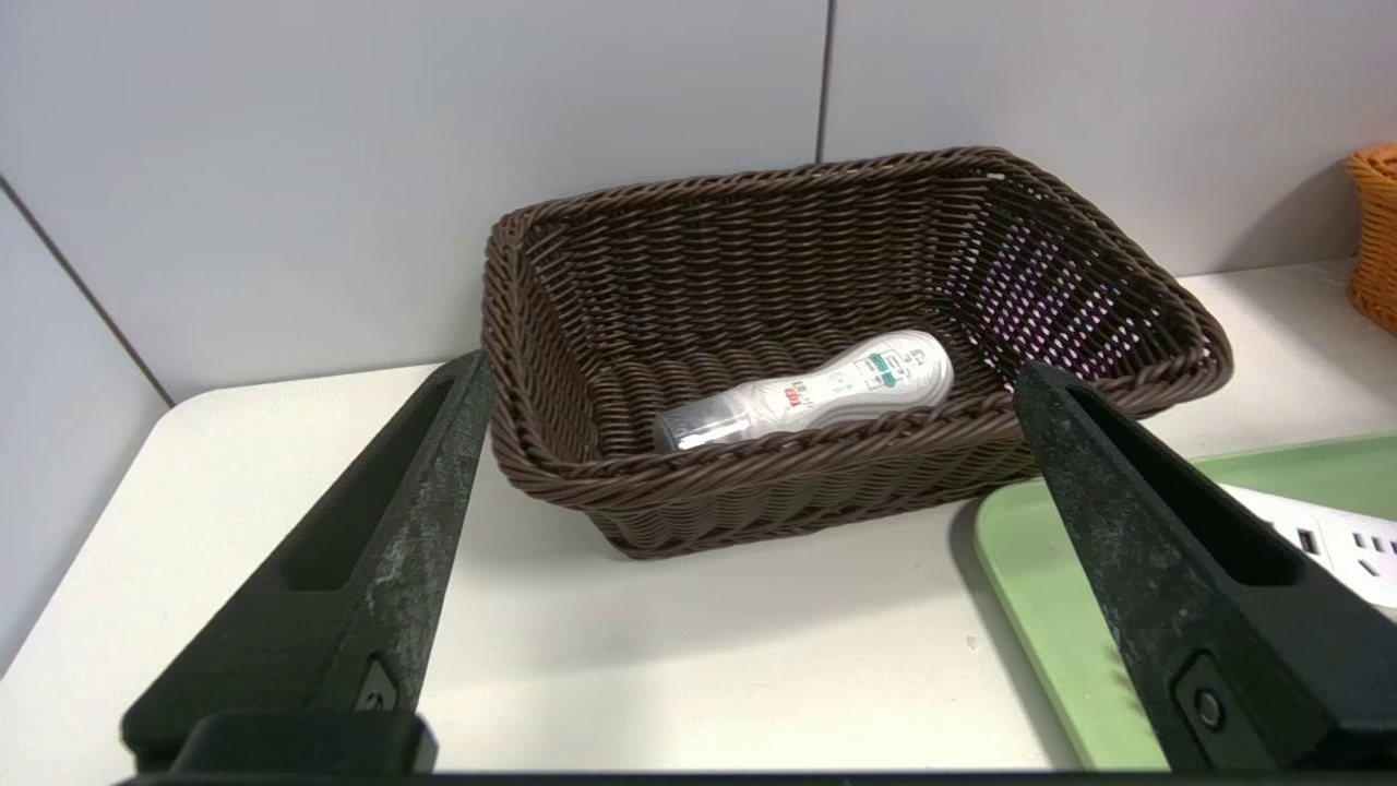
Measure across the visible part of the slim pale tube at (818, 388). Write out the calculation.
Actual size ≈ 15.2 cm
Edge pixels: (655, 422), (951, 361)
Size in pixels = √((951 − 655)² + (422 − 361)²) = 302 px
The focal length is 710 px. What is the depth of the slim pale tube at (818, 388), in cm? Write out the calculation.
Distance = focal length × actual size ÷ size in pixels = 710 × 15.2 ÷ 302 = 35.7 cm
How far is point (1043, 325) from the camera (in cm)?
36.9
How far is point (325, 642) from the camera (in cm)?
6.6
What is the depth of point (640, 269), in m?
0.392
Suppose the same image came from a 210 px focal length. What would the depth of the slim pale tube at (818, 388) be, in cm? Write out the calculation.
Distance = focal length × actual size ÷ size in pixels = 210 × 15.2 ÷ 302 = 10.6 cm
